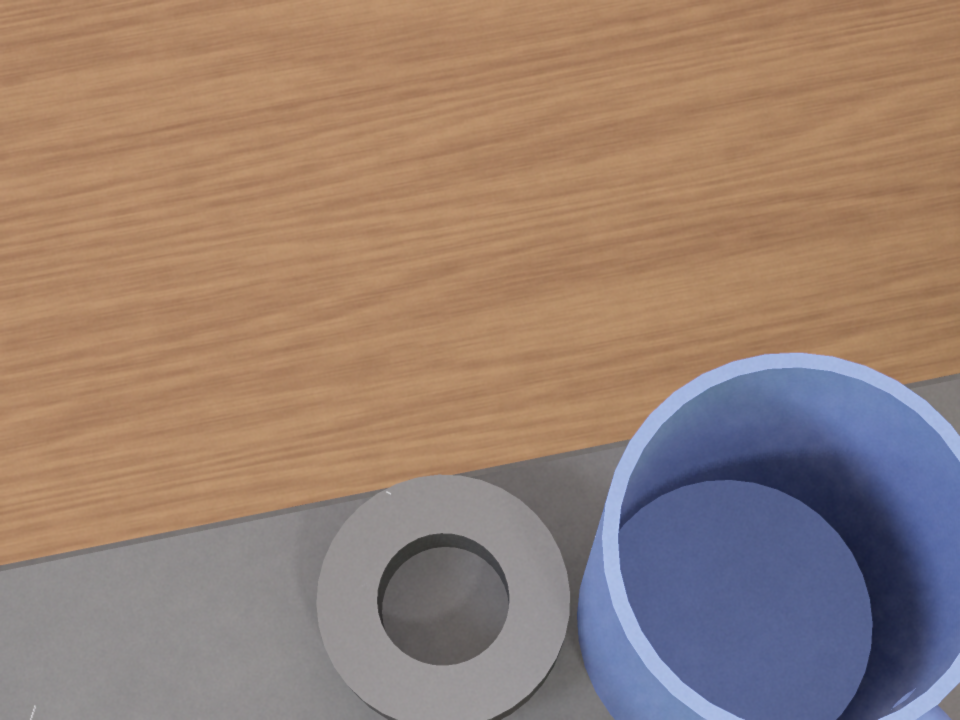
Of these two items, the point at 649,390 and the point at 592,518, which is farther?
the point at 649,390

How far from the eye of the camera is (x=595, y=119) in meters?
1.312

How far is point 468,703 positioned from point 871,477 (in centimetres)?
10.8

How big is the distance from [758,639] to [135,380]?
35.42 inches

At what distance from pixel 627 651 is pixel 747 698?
0.324 ft

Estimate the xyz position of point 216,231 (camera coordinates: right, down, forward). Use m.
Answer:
(-0.201, -0.098, 1.289)

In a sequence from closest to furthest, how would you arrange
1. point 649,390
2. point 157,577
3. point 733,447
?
point 733,447 < point 157,577 < point 649,390

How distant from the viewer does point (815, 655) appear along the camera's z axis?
1.369 feet

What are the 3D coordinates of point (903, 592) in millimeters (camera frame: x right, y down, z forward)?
(97, 53, 387)

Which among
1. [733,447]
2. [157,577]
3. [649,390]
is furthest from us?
[649,390]

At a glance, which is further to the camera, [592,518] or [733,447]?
[592,518]

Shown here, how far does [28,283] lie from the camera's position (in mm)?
1278

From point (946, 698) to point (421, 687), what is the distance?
5.14 inches

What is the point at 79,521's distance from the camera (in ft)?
4.023

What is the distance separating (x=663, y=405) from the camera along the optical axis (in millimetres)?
330

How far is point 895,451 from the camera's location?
1.159ft

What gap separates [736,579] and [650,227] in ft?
2.886

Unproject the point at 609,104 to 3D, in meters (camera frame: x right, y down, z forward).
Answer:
(0.101, -0.199, 1.315)

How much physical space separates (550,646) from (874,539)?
8.1 centimetres

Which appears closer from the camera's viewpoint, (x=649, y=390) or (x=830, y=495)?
(x=830, y=495)

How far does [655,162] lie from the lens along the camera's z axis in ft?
4.269

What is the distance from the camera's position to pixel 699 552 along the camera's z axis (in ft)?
1.394

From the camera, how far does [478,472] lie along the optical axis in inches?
17.19
